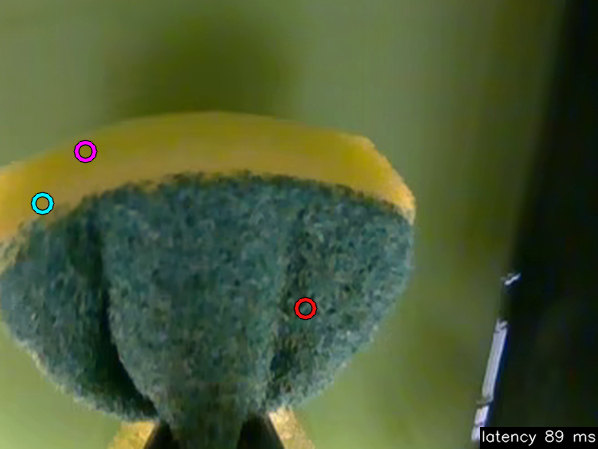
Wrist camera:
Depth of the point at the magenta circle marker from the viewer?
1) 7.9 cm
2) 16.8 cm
1
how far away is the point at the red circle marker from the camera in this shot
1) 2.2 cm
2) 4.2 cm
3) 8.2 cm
3
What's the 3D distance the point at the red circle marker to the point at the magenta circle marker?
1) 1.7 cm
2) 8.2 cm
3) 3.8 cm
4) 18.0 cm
3
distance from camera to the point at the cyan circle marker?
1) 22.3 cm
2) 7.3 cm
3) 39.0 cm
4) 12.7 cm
2
